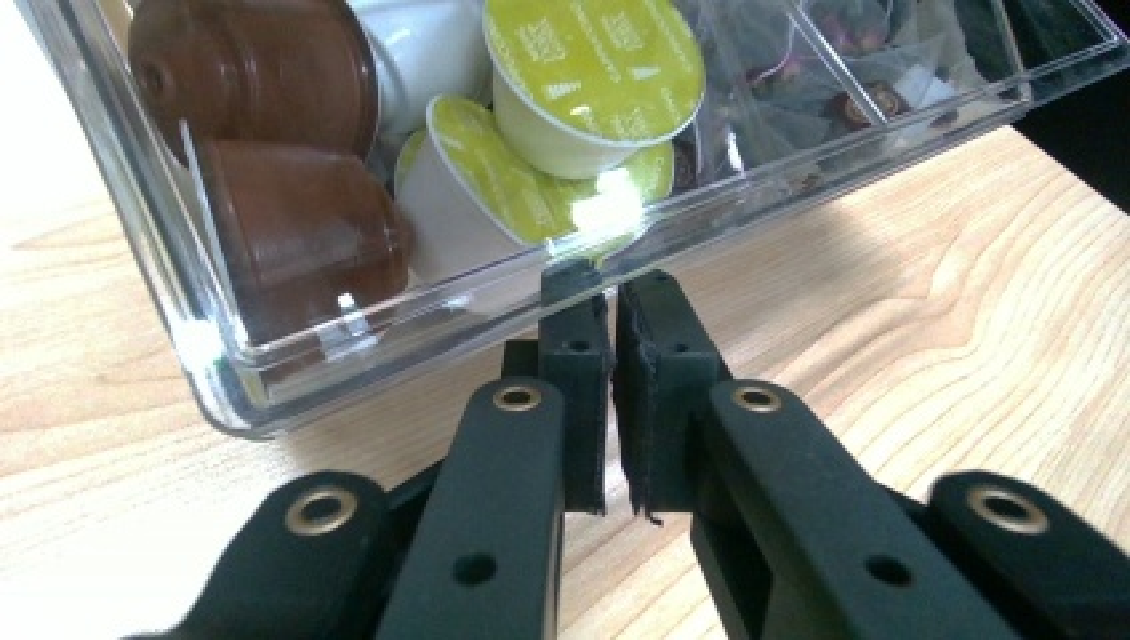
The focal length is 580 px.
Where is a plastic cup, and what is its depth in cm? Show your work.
Location: (598, 60)
Endpoints: (494, 89), (702, 89)
Size in pixels = 702 - 494 = 208 px
Physical size ≈ 4.9 cm
Depth = focal length × physical size / size in pixels = 580 × 4.9 / 208 = 13.7 cm
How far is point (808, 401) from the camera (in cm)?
20.9
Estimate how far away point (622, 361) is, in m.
0.10
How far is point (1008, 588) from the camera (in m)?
0.05
